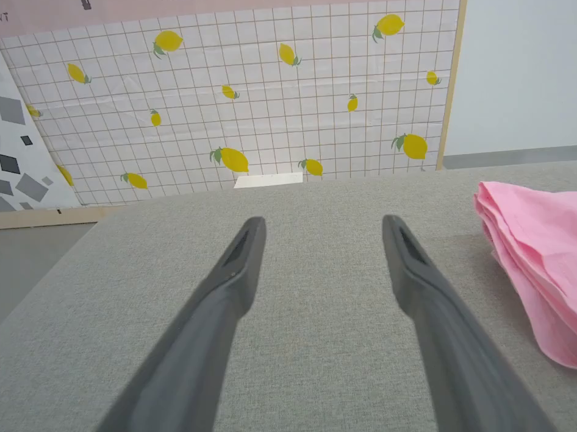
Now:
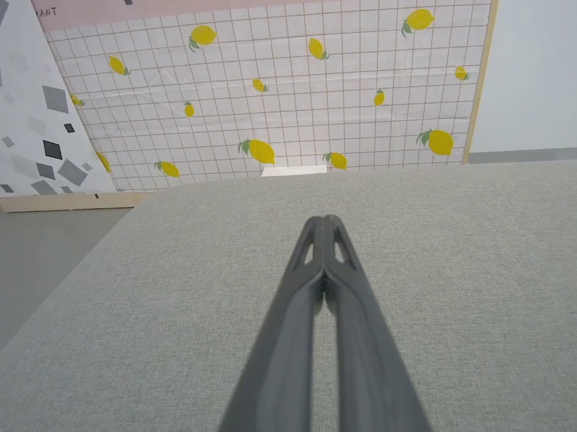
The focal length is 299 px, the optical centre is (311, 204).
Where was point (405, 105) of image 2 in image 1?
[379, 110]
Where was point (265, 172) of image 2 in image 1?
[239, 182]
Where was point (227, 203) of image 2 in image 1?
[193, 220]
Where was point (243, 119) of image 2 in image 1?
[213, 127]
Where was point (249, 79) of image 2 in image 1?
[218, 86]
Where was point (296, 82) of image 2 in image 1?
[267, 88]
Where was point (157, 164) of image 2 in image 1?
[123, 176]
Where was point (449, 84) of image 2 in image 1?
[421, 89]
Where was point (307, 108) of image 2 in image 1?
[280, 115]
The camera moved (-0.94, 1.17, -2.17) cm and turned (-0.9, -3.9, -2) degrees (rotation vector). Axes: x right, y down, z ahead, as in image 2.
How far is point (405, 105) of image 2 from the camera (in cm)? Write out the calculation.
In image 1: (379, 110)
Lens distortion: small
Without the rotation = (379, 110) rotated by (0.9, 3.9, 2) degrees = (405, 106)
Parallax in y = 106 - 105 = 1 px, too small to triangulate
Depth by eye ≈ 91.4 cm
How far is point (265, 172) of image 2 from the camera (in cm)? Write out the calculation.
In image 1: (239, 182)
Lens distortion: small
Without the rotation = (239, 182) rotated by (0.9, 3.9, 2) degrees = (261, 175)
Parallax in x = 261 - 265 = -4 px, too small to triangulate
Depth by eye ≈ 102.6 cm
